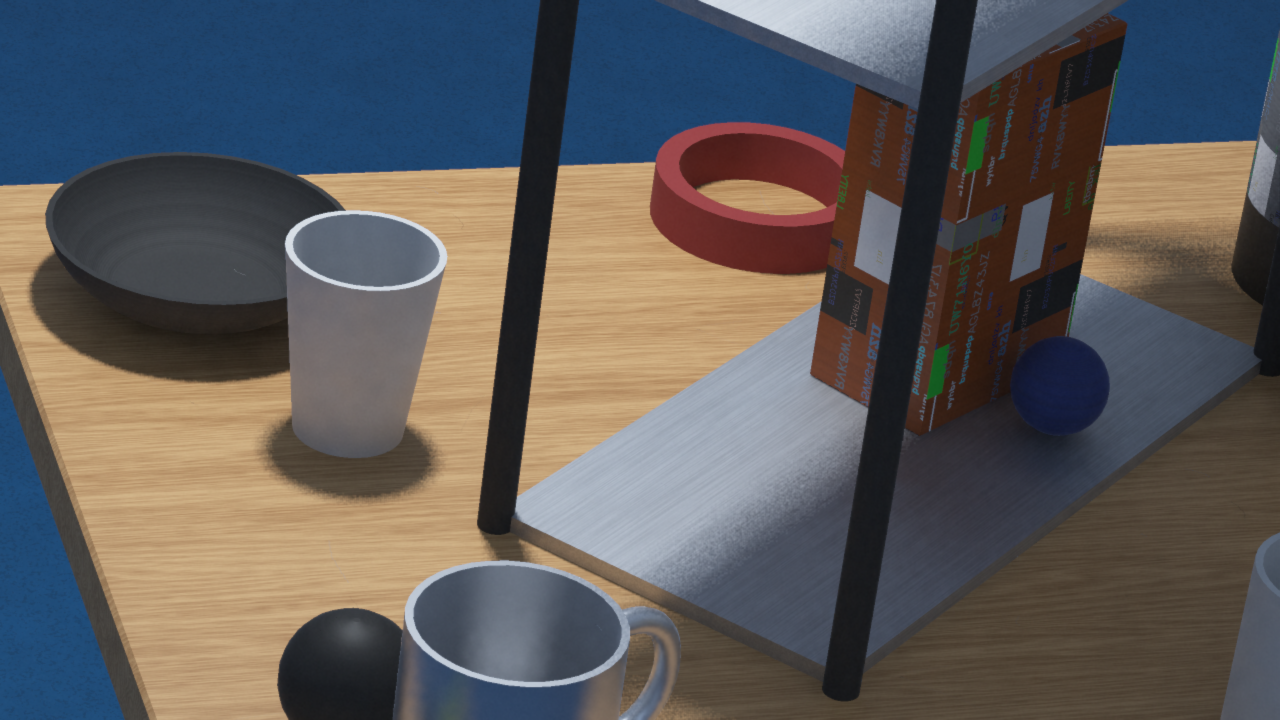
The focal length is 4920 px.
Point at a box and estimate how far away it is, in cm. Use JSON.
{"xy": [984, 232], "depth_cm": 201.3}
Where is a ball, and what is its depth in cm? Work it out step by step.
Position in the image: (1060, 385)
Edge pixels: (1025, 421), (1094, 351)
Apparent size = sqrt((1094 - 1025)**2 + (421 - 351)**2) = 98 px
Actual size ~ 4.1 cm
Depth = focal length * actual size / apparent size = 4920 * 4.1 / 98 = 205.8 cm
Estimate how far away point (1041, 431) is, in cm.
205.1
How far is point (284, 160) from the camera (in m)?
3.48
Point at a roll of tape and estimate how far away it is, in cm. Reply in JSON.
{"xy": [736, 227], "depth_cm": 215.6}
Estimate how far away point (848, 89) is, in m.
3.68
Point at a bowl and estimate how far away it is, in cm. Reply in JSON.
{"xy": [184, 238], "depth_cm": 211.8}
